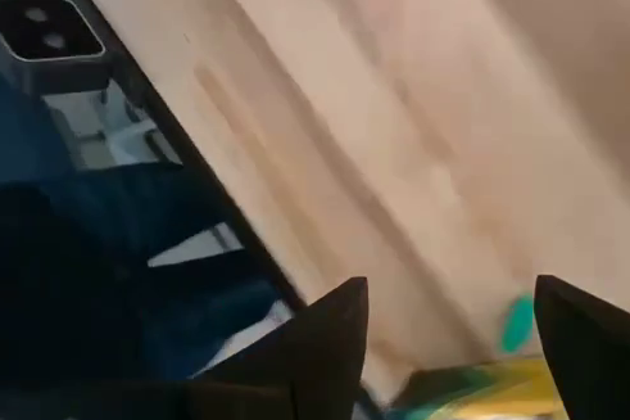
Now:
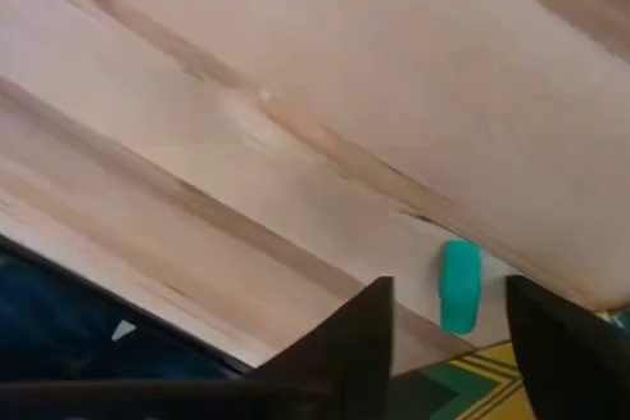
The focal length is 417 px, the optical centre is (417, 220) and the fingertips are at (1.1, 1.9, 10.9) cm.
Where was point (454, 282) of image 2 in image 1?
[513, 320]
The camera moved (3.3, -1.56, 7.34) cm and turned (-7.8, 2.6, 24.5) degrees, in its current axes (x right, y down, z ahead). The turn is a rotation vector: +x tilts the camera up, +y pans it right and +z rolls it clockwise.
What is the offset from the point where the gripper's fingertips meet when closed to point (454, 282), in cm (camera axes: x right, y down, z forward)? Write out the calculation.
Same point in image 1: (513, 320)
Lens distortion: small
Corrected for the turn = (513, 320) rotated by (7.8, -2.6, -24.5) degrees = (512, 219)
Shift in y = 219 - 282 = -63 px
Pixels from centre = 219 - 220 = -1 px
Depth = (focal length × move down - pixels from centre × move ahead) / shift = (417 × (-1.56) - (-1) × 7.34) / (-63) = (-650.52 - (-7.34)) / (-63) = -643.18 / (-63) = 10.2 cm
Right of the camera = (x - centre x) × depth / focal length = (454 - 417) × 10.2 / 417 = 0.9 cm
Down from the camera = (y - centre y) × depth / focal length = (282 - 220) × 10.2 / 417 = 1.5 cm
From the fingertips = (right, down, depth) - fingertips = (0.9, 1.5, 10.2) - (1.1, 1.9, 10.9) = (-0.2, -0.4, -0.7) cm
Would closing now pinch that exact spot? yes
